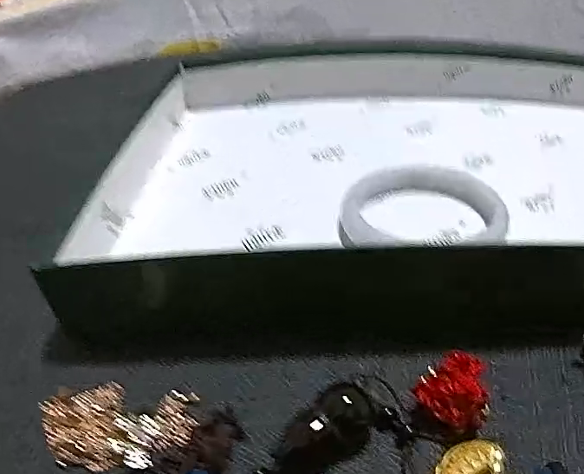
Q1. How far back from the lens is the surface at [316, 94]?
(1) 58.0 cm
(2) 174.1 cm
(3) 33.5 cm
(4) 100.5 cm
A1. 3

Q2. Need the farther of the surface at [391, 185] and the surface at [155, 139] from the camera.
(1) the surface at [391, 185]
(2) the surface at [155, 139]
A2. 2

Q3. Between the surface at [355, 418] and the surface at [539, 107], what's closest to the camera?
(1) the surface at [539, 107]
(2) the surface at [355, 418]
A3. 2

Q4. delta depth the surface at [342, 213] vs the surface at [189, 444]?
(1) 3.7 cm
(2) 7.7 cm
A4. 2

